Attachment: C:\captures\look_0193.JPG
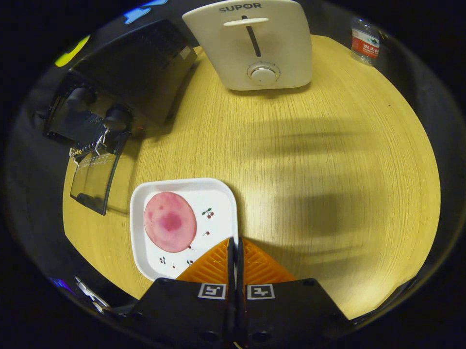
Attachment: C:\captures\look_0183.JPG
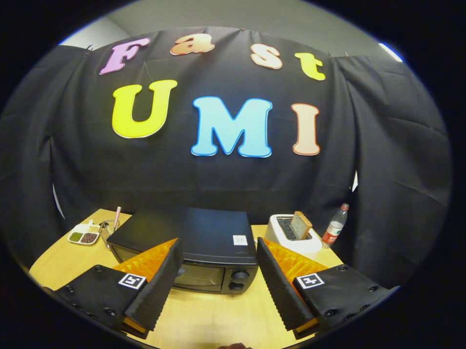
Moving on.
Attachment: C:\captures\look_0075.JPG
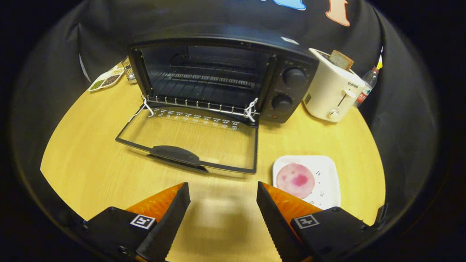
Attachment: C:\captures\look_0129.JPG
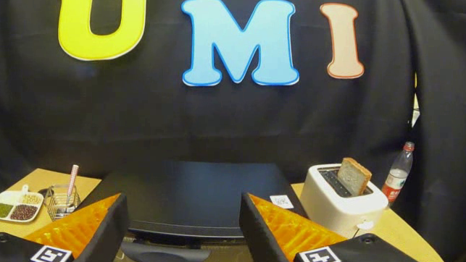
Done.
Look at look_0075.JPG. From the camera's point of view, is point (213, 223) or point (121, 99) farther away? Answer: point (121, 99)
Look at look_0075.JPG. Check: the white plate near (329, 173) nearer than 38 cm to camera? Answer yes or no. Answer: yes
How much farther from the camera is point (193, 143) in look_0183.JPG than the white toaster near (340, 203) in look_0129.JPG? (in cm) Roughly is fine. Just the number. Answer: 29
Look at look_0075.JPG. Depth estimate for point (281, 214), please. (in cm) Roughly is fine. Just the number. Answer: 8
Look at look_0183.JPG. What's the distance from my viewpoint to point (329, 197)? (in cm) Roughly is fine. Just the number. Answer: 81
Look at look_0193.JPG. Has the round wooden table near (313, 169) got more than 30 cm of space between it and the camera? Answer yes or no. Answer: no
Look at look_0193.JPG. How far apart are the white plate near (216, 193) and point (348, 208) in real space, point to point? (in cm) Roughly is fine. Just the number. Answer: 14
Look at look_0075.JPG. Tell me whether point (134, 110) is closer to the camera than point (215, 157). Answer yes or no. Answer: no
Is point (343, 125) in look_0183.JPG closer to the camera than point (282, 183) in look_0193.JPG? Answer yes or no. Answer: no
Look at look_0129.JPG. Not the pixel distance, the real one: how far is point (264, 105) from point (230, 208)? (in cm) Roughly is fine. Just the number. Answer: 43
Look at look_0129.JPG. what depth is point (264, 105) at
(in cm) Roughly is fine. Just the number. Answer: 68
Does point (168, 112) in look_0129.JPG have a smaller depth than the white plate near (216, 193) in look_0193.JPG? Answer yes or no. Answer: no
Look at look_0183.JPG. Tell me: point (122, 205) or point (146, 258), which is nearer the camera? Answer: point (146, 258)
